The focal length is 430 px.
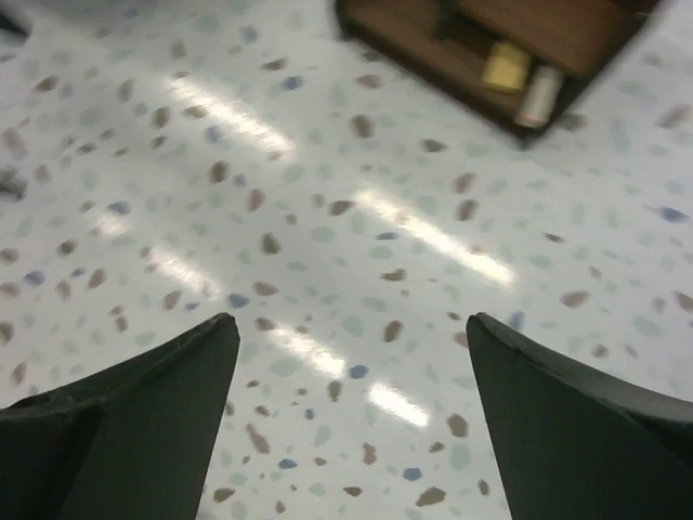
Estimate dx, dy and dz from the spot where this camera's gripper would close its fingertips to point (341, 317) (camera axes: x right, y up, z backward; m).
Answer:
(-0.010, -0.026, -0.218)

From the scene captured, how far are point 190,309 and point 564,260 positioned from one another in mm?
324

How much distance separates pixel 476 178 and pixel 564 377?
0.964ft

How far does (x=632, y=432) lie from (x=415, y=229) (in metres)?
0.306

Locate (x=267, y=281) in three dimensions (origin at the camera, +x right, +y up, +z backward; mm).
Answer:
(-76, -13, -370)

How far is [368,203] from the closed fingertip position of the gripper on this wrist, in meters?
0.225

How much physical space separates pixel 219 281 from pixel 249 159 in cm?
10.9

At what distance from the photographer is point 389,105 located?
1.178 feet

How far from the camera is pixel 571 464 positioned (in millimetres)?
78

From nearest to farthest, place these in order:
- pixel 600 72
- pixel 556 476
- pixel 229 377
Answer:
pixel 556 476 < pixel 229 377 < pixel 600 72

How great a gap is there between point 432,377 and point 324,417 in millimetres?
100

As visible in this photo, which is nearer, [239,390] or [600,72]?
[600,72]

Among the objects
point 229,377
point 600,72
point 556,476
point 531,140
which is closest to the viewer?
point 556,476

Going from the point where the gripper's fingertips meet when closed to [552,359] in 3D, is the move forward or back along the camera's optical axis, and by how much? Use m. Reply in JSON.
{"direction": "back", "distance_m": 0.052}

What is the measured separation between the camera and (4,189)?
0.382 meters

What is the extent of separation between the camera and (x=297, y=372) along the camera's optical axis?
1.218 feet

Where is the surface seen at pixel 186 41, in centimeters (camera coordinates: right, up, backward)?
(-14.7, 19.6, -36.8)

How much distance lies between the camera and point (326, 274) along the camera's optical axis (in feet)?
1.204

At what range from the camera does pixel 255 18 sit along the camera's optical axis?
0.364m

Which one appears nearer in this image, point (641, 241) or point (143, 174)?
point (641, 241)

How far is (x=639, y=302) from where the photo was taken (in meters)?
0.350

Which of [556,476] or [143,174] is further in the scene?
[143,174]

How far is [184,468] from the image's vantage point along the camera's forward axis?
0.102 metres

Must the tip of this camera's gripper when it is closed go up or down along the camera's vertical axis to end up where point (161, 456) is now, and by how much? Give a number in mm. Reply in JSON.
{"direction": "down", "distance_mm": 23}

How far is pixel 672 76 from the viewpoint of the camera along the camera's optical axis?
1.127ft

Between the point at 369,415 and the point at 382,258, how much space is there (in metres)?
0.136

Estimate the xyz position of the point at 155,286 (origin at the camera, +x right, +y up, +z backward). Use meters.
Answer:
(-0.177, -0.018, -0.377)
